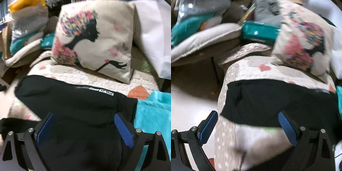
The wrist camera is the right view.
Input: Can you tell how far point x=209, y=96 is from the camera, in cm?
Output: Depth: 53.6 centimetres.
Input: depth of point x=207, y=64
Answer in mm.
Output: About 702 millimetres.
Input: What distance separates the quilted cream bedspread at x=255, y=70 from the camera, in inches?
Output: The quilted cream bedspread at x=255, y=70 sits about 10.8 inches away.
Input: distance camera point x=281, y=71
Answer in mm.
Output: It's 299 millimetres away.
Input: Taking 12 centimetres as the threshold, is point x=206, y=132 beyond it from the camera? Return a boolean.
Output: false
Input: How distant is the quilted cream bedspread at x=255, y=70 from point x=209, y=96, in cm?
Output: Roughly 45.8 centimetres in a straight line.
